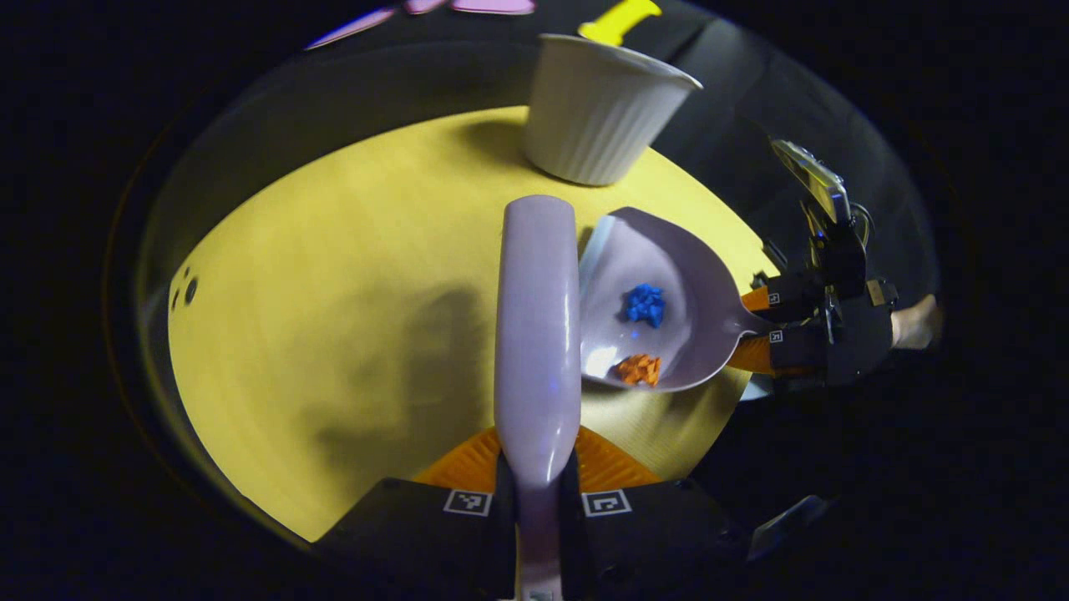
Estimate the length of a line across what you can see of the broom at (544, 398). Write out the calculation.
Actual size ≈ 3.7 cm
Edges: (494, 398), (580, 398)
Size in the image = 580 - 494 = 86 px
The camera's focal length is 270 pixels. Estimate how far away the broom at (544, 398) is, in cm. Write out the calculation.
Depth = focal length · actual size / size in the image = 270 · 3.7 / 86 = 11.6 cm
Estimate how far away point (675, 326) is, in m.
0.252
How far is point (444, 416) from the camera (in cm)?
18.8
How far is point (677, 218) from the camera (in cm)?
34.8
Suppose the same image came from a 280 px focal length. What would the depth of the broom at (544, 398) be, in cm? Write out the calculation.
Depth = focal length · actual size / size in the image = 280 · 3.7 / 86 = 12.0 cm
